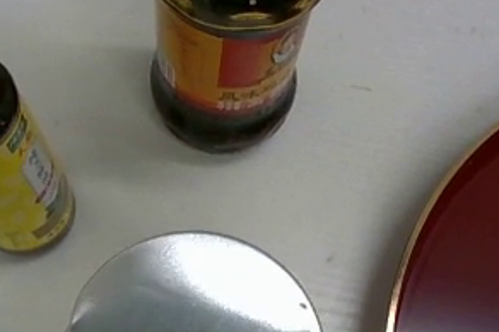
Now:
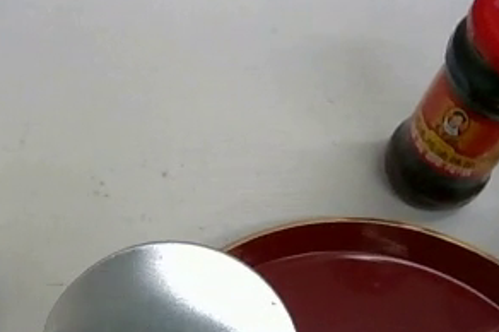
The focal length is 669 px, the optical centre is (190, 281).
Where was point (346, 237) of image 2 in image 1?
out of view
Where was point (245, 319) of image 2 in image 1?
moved
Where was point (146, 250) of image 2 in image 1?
moved
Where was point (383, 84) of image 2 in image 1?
out of view
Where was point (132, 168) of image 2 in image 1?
out of view
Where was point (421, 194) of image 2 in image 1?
out of view
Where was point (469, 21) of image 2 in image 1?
out of view
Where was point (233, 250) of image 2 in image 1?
out of view
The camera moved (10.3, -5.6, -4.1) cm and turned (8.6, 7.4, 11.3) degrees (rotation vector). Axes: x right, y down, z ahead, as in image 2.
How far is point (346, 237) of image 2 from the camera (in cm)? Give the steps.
In image 1: out of view, so can't triangulate
Depth ≈ 39.4 cm
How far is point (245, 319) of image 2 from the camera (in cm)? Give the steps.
In image 1: it moved, so can't triangulate
Depth ≈ 13.7 cm
